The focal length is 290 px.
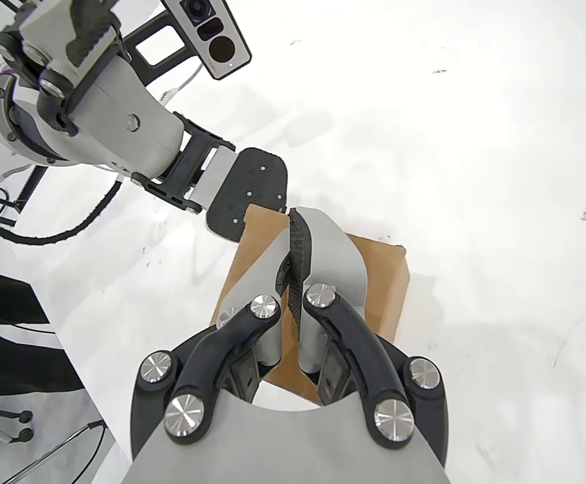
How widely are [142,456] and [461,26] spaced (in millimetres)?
346

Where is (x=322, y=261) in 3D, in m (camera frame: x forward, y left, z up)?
(0.101, -0.009, -0.008)

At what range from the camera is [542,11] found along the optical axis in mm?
205

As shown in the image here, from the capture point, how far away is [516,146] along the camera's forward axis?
0.192 meters

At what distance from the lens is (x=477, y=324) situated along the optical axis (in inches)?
6.97

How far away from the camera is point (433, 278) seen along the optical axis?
19.5 centimetres

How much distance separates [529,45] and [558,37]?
2.2 centimetres

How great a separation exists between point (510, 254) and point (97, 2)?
0.235 metres

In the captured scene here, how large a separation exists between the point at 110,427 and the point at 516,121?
448 mm

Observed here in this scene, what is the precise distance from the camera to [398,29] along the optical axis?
0.263 m

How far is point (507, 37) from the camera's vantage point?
0.213 meters

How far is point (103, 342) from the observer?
322mm

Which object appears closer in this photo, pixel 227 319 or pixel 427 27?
pixel 227 319

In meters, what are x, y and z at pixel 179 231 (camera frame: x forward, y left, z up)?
(0.317, 0.126, 0.009)

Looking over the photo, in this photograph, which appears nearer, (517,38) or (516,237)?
(516,237)

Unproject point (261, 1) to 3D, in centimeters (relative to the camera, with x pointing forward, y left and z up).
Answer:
(36.8, 4.6, 33.0)

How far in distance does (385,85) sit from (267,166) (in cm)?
16.3

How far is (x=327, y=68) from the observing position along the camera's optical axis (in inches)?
11.33

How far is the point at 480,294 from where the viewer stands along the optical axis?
180 millimetres

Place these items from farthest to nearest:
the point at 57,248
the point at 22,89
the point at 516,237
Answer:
the point at 57,248, the point at 516,237, the point at 22,89

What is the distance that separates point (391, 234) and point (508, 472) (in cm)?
15.6

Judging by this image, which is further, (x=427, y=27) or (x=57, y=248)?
(x=57, y=248)

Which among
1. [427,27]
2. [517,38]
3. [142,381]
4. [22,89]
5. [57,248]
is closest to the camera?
[142,381]
